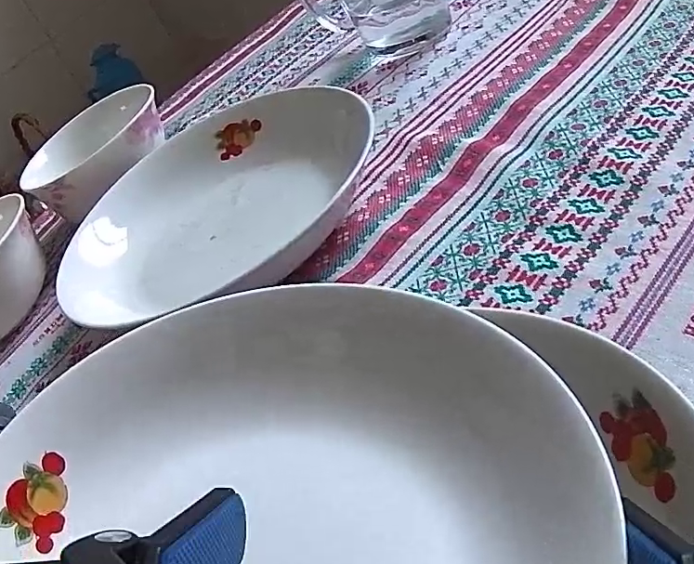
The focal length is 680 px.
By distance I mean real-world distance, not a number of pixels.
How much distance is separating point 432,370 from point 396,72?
0.985 feet

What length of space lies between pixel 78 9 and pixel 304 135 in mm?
1703

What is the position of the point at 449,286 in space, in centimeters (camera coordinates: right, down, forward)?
(3.9, 0.2, 26.6)

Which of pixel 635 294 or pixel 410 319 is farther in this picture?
pixel 635 294

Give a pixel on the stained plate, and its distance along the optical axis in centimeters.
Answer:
(351, 450), 17.5 centimeters

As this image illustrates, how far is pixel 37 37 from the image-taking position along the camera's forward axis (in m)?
1.697

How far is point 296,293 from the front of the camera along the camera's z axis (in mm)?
185

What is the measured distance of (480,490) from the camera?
15.0 centimetres

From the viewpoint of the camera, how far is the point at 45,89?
175.4 cm

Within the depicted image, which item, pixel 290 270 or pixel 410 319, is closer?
pixel 410 319

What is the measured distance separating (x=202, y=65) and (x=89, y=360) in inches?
72.51

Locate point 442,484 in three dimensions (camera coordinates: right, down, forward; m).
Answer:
(0.022, 0.048, 0.159)

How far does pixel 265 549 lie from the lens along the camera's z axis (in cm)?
16.6

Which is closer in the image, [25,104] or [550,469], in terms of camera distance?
[550,469]

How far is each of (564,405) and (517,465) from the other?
0.059 feet

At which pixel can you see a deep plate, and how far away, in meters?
(231,208), 0.379 meters

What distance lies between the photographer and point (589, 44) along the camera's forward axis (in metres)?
0.361

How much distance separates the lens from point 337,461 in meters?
0.175

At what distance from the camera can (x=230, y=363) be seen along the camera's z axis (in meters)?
0.192
